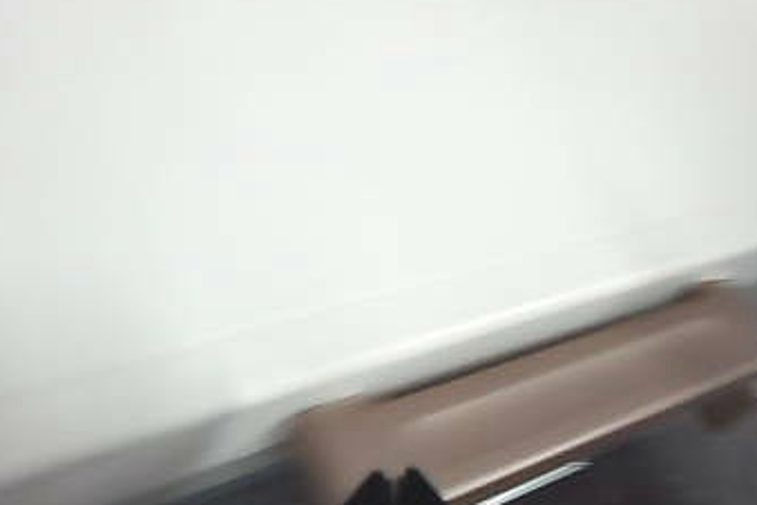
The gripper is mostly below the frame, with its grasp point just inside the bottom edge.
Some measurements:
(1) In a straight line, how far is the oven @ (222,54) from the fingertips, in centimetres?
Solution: 12.8 centimetres
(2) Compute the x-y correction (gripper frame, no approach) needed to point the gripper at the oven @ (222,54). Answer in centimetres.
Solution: left by 3.9 centimetres, then up by 3.4 centimetres
